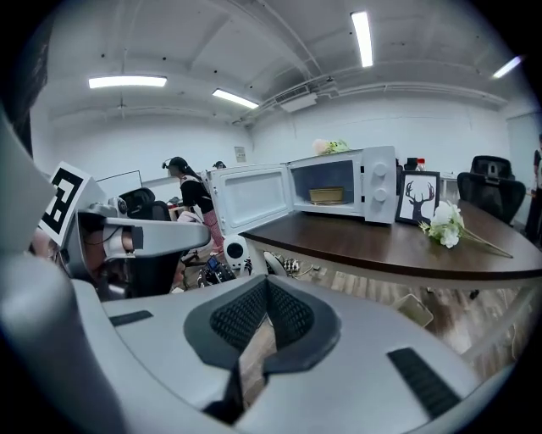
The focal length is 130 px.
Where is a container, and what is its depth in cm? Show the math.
Location: (326, 196)
Edges: (310, 195), (343, 195)
Apparent size = 343 - 310 = 33 px
Physical size ≈ 15.3 cm
Depth = focal length · physical size / apparent size = 130 · 15.3 / 33 = 60.3 cm
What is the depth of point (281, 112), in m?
3.505
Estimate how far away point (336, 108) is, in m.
2.577
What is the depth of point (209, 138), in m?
3.262
